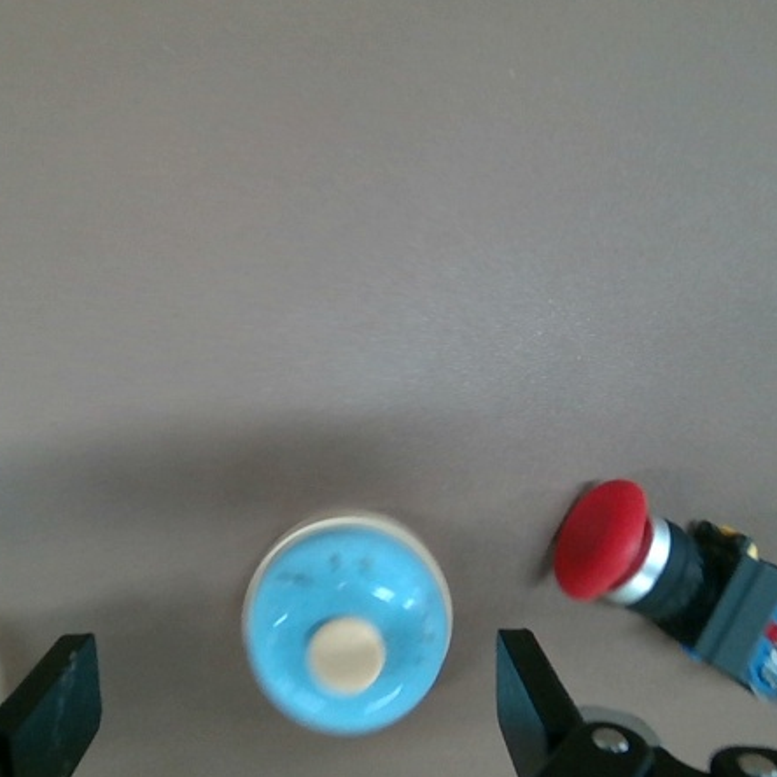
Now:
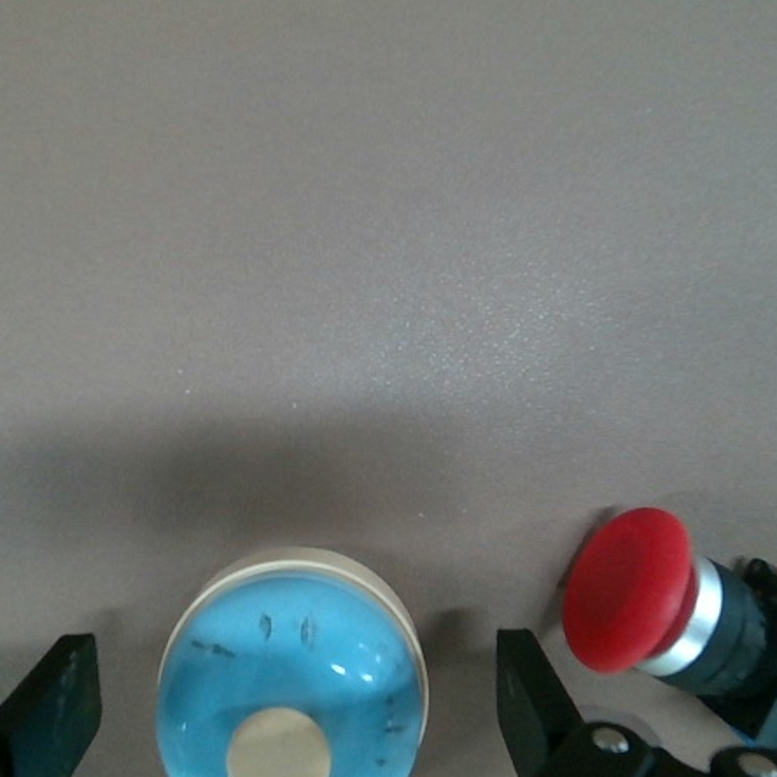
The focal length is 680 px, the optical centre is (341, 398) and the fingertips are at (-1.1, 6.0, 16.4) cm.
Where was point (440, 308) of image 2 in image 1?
[461, 326]
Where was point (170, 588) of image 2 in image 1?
[248, 543]
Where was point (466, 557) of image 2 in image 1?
[480, 518]
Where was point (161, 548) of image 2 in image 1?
[240, 514]
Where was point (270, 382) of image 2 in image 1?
[329, 383]
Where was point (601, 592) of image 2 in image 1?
[581, 543]
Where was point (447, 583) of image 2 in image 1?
[465, 537]
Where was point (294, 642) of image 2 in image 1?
[354, 574]
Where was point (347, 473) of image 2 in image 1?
[388, 454]
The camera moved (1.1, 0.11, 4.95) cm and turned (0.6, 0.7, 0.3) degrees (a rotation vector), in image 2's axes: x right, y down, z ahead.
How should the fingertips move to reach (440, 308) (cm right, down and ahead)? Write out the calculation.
Match in image 1: (461, 326)
Lens distortion: small
Corrected for the turn = (461, 326) rotated by (-0.6, -0.7, -0.3) degrees = (452, 333)
Shift in y = 333 - 308 = 25 px
Pixels from centre = 333 - 398 = -65 px
Depth = (focal length * move down - pixels from centre * move ahead) / shift = (680 * 0.11 - (-65) * 4.95) / 25 = (74.8 - (-321.75)) / 25 = 396.55 / 25 = 15.9 cm
Right of the camera = (x - centre x) * depth / focal length = (440 - 341) * 15.9 / 680 = 2.3 cm
Down from the camera = (y - centre y) * depth / focal length = (308 - 398) * 15.9 / 680 = -2.1 cm
Offset = (right, down, depth) - fingertips = (2.3, -2.1, 15.9) - (-1.1, 6.0, 16.4) = (3.4, -8.1, -0.5) cm
Would closing now pinch that exact spot? no
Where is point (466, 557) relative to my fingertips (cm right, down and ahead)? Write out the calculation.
Match in image 1: (480, 518)
Lens distortion: small
Corrected for the turn = (480, 518) rotated by (-0.6, -0.7, -0.3) degrees = (472, 524)
Shift in y = 524 - 557 = -33 px
Pixels from centre = 524 - 398 = 126 px
Depth = (focal length * move down - pixels from centre * move ahead) / shift = (680 * 0.11 - 126 * 4.95) / (-33) = (74.8 - 623.7) / (-33) = -548.9 / (-33) = 16.6 cm
Right of the camera = (x - centre x) * depth / focal length = (466 - 341) * 16.6 / 680 = 3.1 cm
Down from the camera = (y - centre y) * depth / focal length = (557 - 398) * 16.6 / 680 = 3.9 cm
Offset = (right, down, depth) - fingertips = (3.1, 3.9, 16.6) - (-1.1, 6.0, 16.4) = (4.2, -2.1, 0.2) cm
Would closing now pinch that exact spot? no
